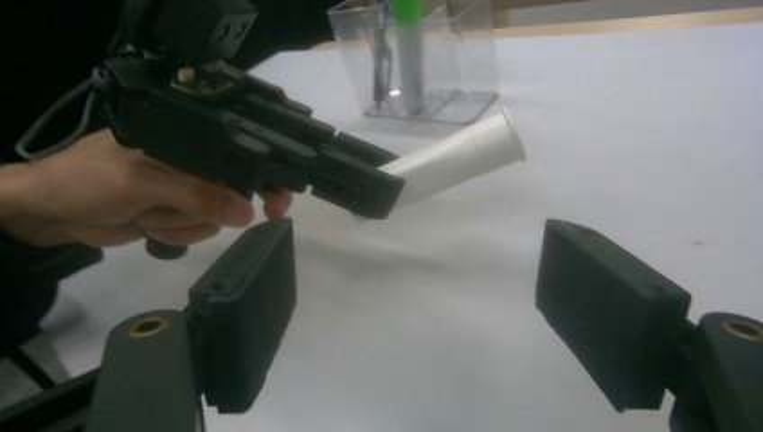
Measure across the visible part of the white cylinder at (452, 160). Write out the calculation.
Real size ≈ 5.5 cm
Edges: (405, 181), (516, 134)
Size in pixels = √((516 − 405)² + (181 − 134)²) = 121 px
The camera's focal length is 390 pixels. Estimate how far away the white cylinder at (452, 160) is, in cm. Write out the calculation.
Distance from the camera = focal length × real size / size in pixels = 390 × 5.5 / 121 = 17.7 cm
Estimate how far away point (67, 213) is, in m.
0.21
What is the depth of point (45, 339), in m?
0.27
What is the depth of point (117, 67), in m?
0.16
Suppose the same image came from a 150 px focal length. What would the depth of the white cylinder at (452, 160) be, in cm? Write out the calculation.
Distance from the camera = focal length × real size / size in pixels = 150 × 5.5 / 121 = 6.8 cm
